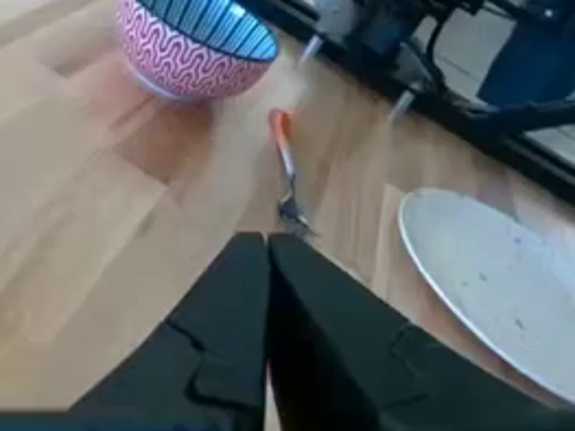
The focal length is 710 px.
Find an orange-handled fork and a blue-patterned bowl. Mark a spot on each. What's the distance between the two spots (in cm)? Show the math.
Orange-handled fork: at (291, 217), depth ≈ 43.8 cm
Blue-patterned bowl: at (200, 49), depth ≈ 44.2 cm
Offset in the image plane ≈ 11.9 cm
Depth offset = 44.2 − 43.8 = 0.4 cm
Total distance = √(offset in the image plane² + depth offset²) = √(11.9² + 0.4²) = 11.9 cm
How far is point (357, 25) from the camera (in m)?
0.736
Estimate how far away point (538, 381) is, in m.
0.414
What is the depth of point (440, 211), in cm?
54.6
